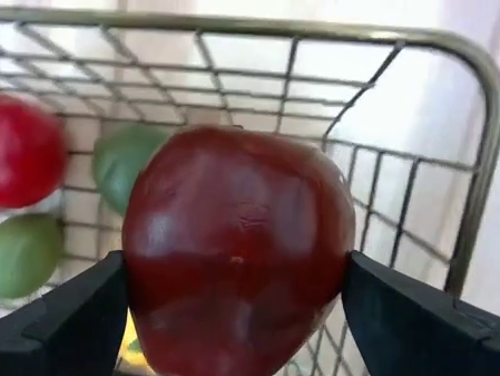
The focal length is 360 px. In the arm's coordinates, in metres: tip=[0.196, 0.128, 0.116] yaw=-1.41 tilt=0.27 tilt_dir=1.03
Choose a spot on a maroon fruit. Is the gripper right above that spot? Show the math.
Maroon fruit: at (233, 251)
Where the gripper would land: (236, 267)
Offset right in the image ≈ 0.001 m
Offset up in the image ≈ 0.011 m
Image right, in the arm's axes = (cos(yaw), sin(yaw)) = (cos(-1.41), sin(-1.41)) = (0.160, -0.987)
Image up, in the arm's axes = (-sin(yaw), cos(yaw)) = (0.987, 0.160)
Move = offset right · image right + offset up · image up = 0.001 · (0.160, -0.987) + 0.011 · (0.987, 0.160) = (0.011, 0.001) m
Target = tip + move = (0.196, 0.128) + (0.011, 0.001) = (0.207, 0.129) m
Length of the move = √(0.011² + 0.001²) = 0.011 m
Lined up (within 0.02 m)? 0.011 < 0.02, so yes
